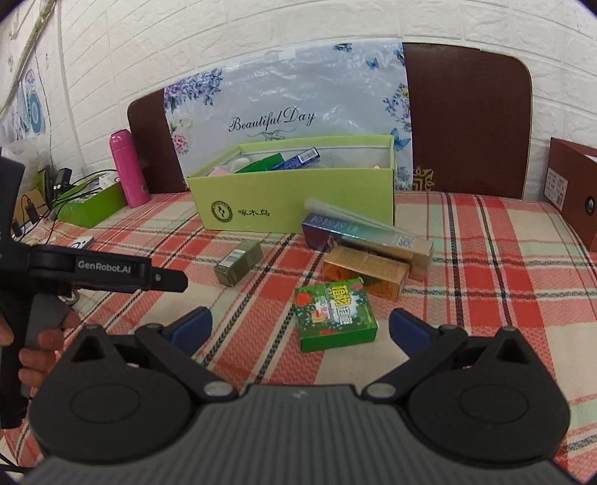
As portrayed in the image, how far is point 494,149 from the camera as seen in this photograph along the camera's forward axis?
0.34m

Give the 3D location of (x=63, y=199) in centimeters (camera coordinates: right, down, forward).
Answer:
(-70.5, -12.8, 59.3)

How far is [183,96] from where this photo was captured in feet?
1.56

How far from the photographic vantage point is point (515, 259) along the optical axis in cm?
24.7

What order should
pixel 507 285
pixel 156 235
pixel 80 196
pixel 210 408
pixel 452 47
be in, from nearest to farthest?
pixel 210 408 → pixel 507 285 → pixel 452 47 → pixel 156 235 → pixel 80 196

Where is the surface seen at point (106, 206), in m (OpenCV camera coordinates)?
(-0.481, -0.091, 0.562)

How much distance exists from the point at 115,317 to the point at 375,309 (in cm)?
29.3

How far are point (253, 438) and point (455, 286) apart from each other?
0.26 metres

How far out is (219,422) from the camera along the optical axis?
45 mm

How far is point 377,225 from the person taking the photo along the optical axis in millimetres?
282

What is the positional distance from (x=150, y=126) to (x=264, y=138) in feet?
1.03

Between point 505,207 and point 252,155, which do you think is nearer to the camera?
point 505,207

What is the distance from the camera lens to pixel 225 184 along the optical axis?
348mm

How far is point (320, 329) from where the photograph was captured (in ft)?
0.68

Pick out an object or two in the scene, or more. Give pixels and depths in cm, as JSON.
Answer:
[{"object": "orange-gold box", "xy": [368, 272], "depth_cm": 25.1}, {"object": "lime-green storage box", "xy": [299, 203], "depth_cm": 33.1}, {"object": "long purple-blue carton", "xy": [358, 233], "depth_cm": 27.8}, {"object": "green printed box", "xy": [335, 314], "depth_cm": 21.8}, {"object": "olive box", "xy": [239, 262], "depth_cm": 29.5}]

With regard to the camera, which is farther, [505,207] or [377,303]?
[505,207]

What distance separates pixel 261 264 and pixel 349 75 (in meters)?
0.31

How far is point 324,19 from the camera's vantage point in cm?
34.3
